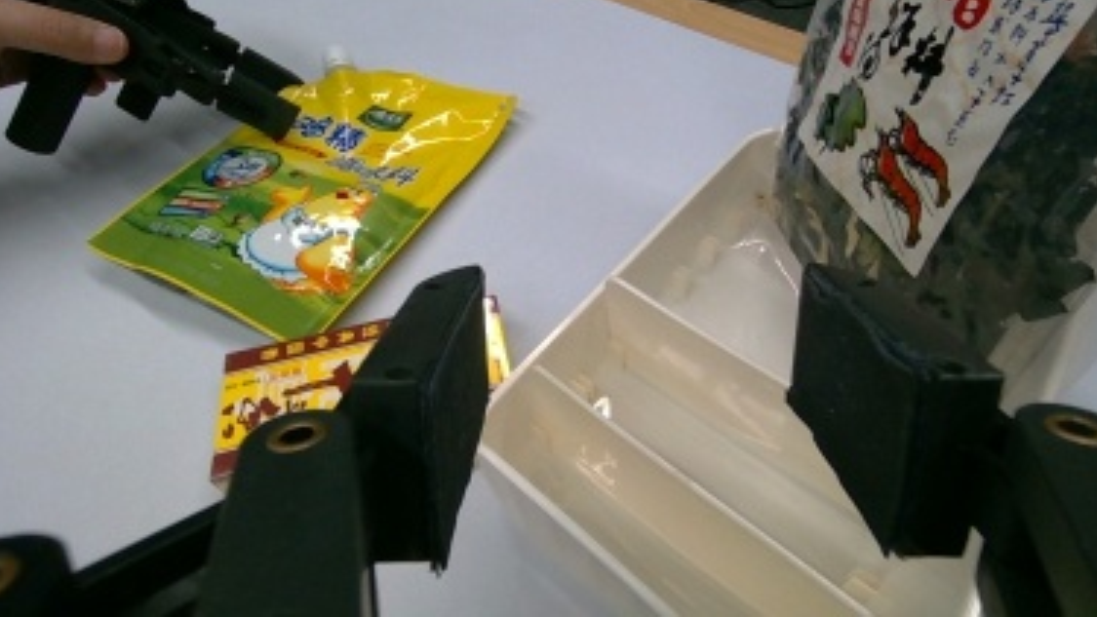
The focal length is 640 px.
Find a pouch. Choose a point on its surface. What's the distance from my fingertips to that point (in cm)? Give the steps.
Where the fingertips would meet: at (637, 303), depth ≈ 11.2 cm
Pouch: at (302, 191), depth ≈ 34.3 cm
Ahead = object depth - fingertip depth = 34.3 - 11.2 = 23.1 cm
Right of the fingertips ≈ -16.3 cm
Down from the fingertips ≈ -4.7 cm
Straight-line distance = sqrt(ahead^2 + right^2 + down^2) = sqrt(23.1^2 + (-16.3)^2 + (-4.7)^2) = 28.7 cm
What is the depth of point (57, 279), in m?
0.335
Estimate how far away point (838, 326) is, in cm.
8.7
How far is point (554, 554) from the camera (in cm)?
21.6
